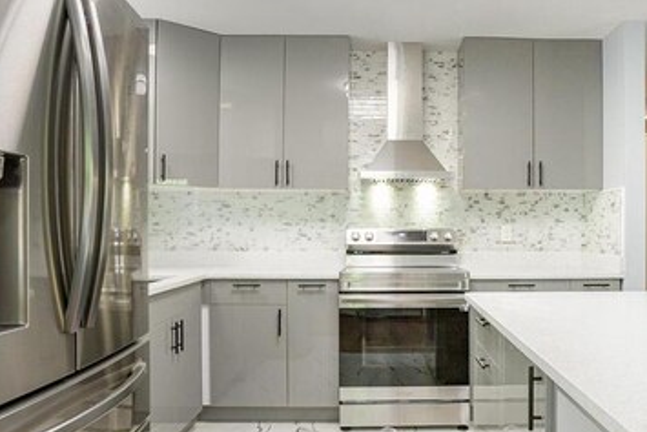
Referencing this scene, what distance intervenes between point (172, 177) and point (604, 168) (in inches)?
112

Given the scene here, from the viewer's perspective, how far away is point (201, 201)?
13.3ft

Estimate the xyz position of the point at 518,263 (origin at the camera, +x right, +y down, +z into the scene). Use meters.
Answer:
(1.43, 0.35, 3.76)

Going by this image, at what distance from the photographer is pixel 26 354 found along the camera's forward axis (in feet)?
3.47

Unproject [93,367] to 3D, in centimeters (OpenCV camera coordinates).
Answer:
(-50, 34, 128)

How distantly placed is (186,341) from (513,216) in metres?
2.35

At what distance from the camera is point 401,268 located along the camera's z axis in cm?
339

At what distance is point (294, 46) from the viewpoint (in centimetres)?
371

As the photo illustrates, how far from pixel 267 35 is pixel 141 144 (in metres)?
2.41

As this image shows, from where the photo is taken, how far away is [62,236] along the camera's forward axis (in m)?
1.13

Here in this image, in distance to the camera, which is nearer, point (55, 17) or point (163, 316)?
point (55, 17)

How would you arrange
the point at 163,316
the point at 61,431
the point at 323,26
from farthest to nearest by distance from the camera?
the point at 323,26, the point at 163,316, the point at 61,431

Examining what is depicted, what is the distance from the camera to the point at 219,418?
3.49 meters

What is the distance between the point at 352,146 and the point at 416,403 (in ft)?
5.98

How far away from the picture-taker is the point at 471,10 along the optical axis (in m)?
3.09

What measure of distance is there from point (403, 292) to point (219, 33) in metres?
2.10

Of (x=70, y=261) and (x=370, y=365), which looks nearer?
(x=70, y=261)

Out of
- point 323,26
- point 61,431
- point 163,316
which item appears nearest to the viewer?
point 61,431

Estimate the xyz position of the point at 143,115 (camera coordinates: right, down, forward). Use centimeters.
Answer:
(-48, -27, 158)

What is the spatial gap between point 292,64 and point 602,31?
207 cm

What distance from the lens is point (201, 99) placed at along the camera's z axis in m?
3.69

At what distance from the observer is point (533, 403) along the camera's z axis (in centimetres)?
124
